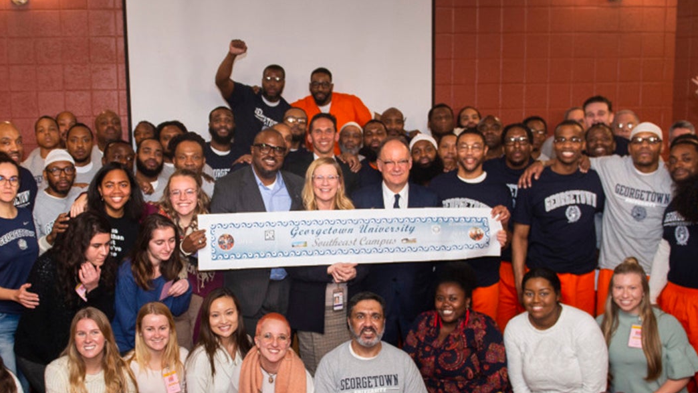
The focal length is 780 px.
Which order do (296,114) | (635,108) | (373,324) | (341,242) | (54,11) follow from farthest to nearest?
(635,108), (54,11), (296,114), (341,242), (373,324)

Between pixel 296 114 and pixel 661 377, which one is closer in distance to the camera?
pixel 661 377

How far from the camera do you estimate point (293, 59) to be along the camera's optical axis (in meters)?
8.02

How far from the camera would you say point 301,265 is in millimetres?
4312

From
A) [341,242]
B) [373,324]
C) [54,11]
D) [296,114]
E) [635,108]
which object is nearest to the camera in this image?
[373,324]

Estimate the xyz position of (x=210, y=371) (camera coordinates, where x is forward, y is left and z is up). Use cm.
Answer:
(385, 70, -88)

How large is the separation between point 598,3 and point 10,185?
6.72 metres

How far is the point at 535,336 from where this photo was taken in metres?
4.00

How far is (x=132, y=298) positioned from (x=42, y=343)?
50cm

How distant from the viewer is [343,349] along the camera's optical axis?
379cm

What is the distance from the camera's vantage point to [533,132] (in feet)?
22.7

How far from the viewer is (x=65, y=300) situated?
3.83m

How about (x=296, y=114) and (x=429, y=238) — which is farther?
(x=296, y=114)

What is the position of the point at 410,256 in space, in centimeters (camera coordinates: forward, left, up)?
(455, -34, -35)

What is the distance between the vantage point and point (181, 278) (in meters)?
4.16

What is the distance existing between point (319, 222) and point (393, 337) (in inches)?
41.1

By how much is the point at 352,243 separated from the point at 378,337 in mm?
807

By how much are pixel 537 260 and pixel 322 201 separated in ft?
5.03

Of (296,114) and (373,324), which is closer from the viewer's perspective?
(373,324)

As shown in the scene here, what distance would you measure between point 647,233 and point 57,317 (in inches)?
137

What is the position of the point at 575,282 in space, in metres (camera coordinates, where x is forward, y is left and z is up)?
(5.05, -1.41, -0.55)

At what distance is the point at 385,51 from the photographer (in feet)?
27.1

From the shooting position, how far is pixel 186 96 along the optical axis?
780 cm
